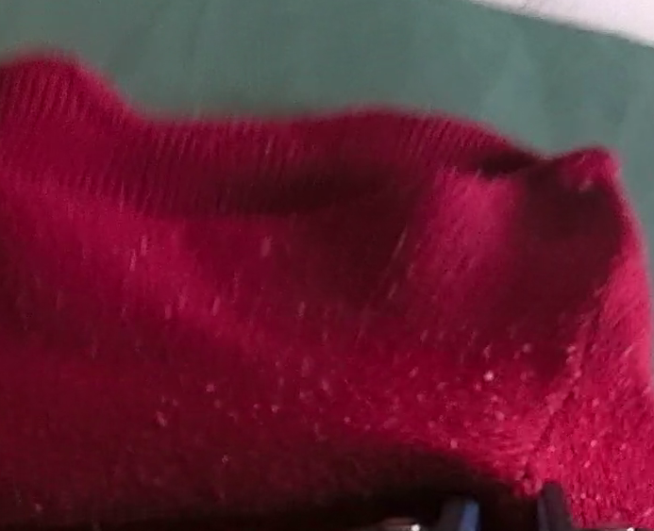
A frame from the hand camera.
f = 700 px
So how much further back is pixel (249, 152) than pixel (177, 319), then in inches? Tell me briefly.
Depth difference is 2 inches.
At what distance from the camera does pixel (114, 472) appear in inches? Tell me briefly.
I'd say 6 inches.
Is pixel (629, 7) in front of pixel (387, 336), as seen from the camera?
No
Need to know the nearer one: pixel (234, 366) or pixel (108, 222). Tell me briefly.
Pixel (234, 366) is closest.
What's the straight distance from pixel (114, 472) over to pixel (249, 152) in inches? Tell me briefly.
approx 5 inches
